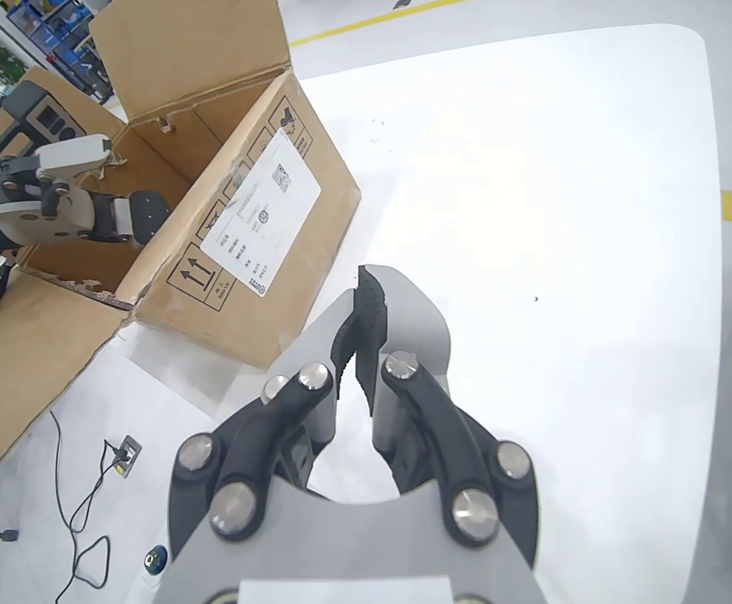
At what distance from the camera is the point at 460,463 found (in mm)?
65

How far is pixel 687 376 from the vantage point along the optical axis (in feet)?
0.64

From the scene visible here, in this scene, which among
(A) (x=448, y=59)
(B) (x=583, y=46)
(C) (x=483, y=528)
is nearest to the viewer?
(C) (x=483, y=528)

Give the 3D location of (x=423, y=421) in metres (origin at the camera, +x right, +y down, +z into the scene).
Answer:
(0.013, 0.027, 0.074)

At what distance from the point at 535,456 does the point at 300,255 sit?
0.833 ft

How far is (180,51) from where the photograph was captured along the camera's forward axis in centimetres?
29.3

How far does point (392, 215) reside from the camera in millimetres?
359

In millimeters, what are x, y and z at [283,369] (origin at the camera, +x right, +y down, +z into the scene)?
(-24, 19, 90)

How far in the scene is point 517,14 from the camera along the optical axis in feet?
4.76

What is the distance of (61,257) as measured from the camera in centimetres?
35.8

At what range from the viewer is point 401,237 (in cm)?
34.0

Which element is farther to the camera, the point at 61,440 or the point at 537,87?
the point at 61,440

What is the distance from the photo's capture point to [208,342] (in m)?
0.25

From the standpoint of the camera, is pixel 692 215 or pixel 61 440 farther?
pixel 61 440

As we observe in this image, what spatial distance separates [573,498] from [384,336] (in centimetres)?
19.7

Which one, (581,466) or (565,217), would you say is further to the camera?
(565,217)

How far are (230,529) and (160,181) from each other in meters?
0.49

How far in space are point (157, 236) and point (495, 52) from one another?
18.62 inches

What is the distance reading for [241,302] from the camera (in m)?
0.27

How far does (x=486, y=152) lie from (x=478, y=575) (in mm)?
377

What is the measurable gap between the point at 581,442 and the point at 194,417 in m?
1.19

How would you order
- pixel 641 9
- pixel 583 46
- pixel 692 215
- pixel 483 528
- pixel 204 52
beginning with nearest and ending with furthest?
pixel 483 528 → pixel 692 215 → pixel 204 52 → pixel 583 46 → pixel 641 9

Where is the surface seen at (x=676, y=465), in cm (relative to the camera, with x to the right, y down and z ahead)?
(18.8, 9.9, 18.2)
